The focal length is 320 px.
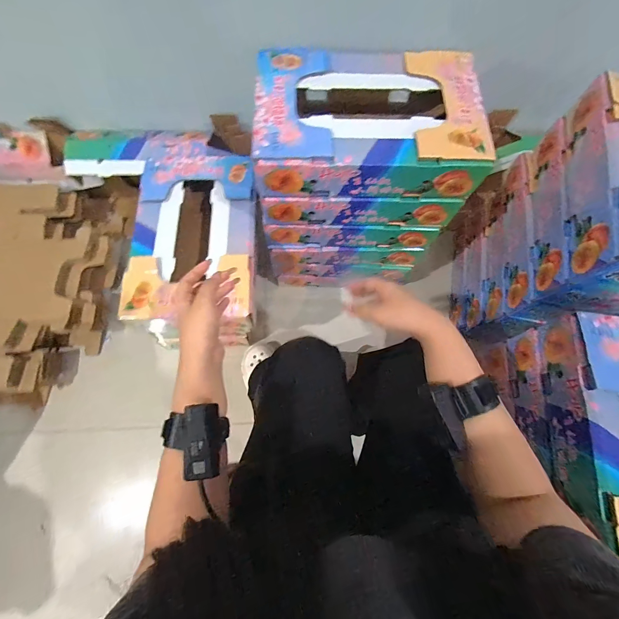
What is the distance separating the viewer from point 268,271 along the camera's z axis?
105.2 centimetres

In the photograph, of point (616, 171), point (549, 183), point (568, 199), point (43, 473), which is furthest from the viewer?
point (43, 473)

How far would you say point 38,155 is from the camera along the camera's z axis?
922 mm

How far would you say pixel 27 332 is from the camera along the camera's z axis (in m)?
0.870

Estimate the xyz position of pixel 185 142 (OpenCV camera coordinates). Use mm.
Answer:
(-349, -470, 885)

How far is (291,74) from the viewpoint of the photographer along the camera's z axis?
0.554 meters

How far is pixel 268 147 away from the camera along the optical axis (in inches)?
19.91

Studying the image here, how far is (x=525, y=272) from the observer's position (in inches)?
26.91

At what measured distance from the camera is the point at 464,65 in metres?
0.562

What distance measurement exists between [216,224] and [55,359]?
65.4 centimetres

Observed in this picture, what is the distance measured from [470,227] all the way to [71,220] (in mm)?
1283

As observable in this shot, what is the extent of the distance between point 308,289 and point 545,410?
66.5cm

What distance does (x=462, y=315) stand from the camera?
0.944m

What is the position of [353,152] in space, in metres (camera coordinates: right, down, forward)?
(0.071, -0.257, 0.516)

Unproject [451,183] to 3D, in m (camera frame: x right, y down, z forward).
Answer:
(0.253, -0.224, 0.561)

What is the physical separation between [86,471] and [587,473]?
3.483 ft

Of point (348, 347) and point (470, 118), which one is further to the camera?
point (348, 347)

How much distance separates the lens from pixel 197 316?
1.215ft

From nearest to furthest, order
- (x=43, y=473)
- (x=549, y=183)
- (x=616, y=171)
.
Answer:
1. (x=616, y=171)
2. (x=549, y=183)
3. (x=43, y=473)

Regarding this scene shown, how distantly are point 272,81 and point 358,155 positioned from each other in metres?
0.210

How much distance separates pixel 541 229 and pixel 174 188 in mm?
790

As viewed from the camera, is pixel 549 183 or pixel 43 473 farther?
pixel 43 473
